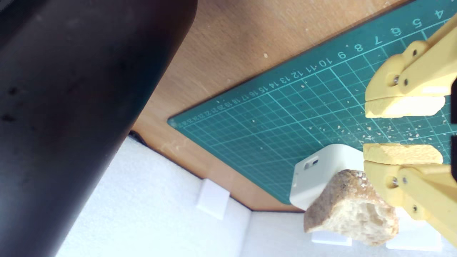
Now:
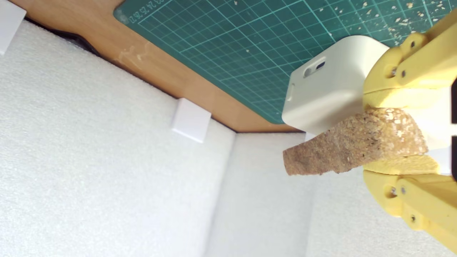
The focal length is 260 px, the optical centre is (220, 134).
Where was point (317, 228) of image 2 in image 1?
out of view
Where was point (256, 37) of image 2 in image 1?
[268, 140]
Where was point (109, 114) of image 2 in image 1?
[148, 192]
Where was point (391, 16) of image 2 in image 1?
[358, 133]
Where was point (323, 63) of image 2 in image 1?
[317, 160]
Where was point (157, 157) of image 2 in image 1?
[183, 231]
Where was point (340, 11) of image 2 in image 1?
[323, 129]
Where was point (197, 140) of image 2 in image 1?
[217, 216]
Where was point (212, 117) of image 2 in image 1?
[230, 196]
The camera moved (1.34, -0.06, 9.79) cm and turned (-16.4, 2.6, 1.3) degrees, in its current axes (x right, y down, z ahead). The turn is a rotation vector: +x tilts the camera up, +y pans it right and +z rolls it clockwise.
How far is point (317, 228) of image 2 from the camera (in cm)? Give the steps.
In image 1: out of view, so can't triangulate
Depth by eye: about 40.3 cm
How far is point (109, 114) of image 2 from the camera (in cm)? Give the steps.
In image 1: (148, 192)
Lens distortion: small
Without the rotation = (148, 192) rotated by (16.4, -2.6, -1.3) degrees = (137, 119)
Shift in x = 137 - 109 = 28 px
Pixels from centre = 137 - 220 = -83 px
Depth = (focal length * move right - pixels from centre * move ahead) / shift = (260 * 1.34 - (-83) * 9.79) / 28 = (348.4 - (-812.57)) / 28 = 1160.97 / 28 = 41.5 cm
